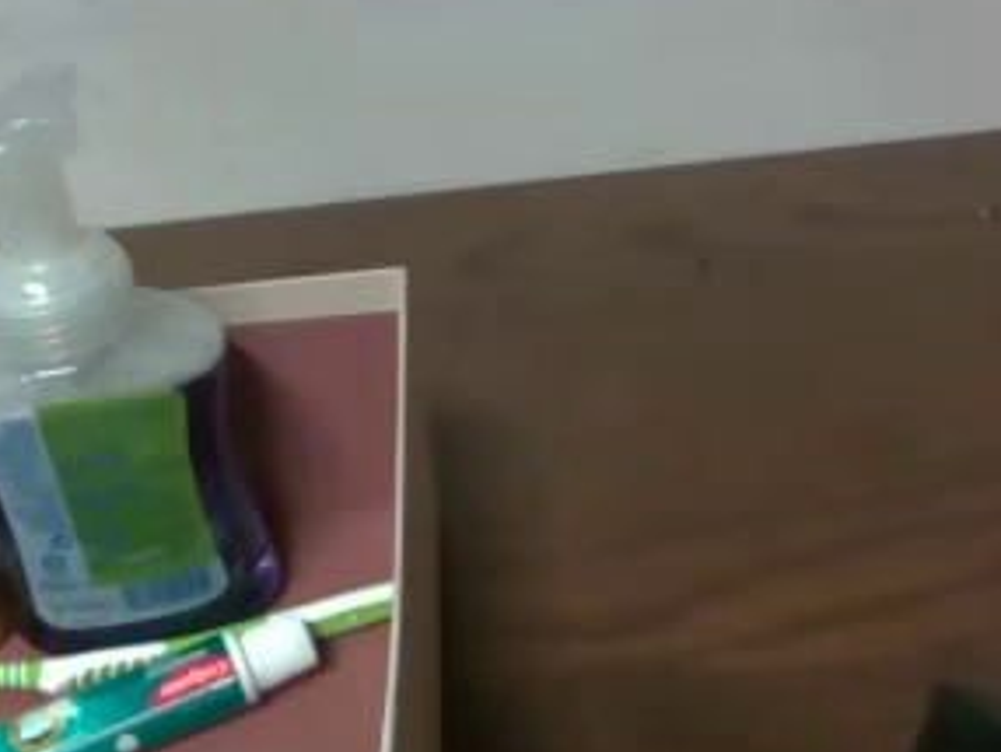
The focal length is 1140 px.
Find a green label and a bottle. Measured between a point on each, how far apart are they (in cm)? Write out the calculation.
Green label: pixel (120, 456), depth ≈ 30.0 cm
Bottle: pixel (82, 386), depth ≈ 29.1 cm
Offset across the image ≈ 2.0 cm
Depth offset = 30.0 - 29.1 = 0.9 cm
Straight-line distance = √(offset across the image² + depth offset²) = √(2.0² + 0.9²) = 2.2 cm
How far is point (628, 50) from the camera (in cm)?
57.2
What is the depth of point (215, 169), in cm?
61.4
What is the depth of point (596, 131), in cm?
59.5
